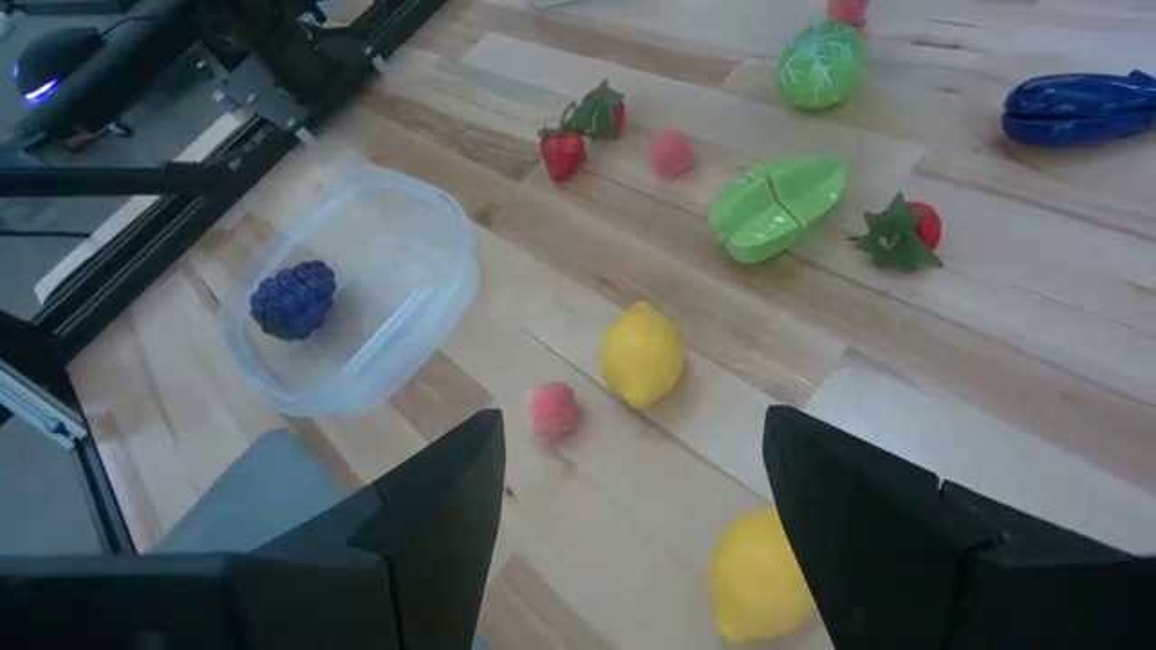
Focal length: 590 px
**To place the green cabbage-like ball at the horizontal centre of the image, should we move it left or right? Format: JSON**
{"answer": "left"}

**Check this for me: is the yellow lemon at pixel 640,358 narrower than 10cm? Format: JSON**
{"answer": true}

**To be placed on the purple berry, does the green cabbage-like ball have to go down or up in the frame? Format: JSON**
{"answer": "down"}

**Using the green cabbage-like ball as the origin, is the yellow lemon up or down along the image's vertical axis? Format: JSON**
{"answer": "down"}

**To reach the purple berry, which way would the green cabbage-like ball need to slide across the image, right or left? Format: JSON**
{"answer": "left"}

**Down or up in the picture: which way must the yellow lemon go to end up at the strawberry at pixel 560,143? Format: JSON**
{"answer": "up"}

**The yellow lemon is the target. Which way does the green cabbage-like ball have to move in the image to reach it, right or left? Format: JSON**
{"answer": "left"}

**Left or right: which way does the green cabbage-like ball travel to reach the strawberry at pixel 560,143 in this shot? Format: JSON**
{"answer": "left"}

